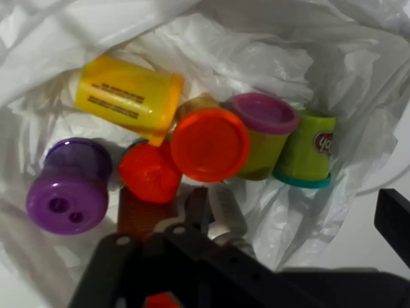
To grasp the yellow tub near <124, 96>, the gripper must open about 0.038 m.
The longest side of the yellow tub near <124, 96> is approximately 0.056 m.
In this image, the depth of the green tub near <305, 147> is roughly 0.234 m.
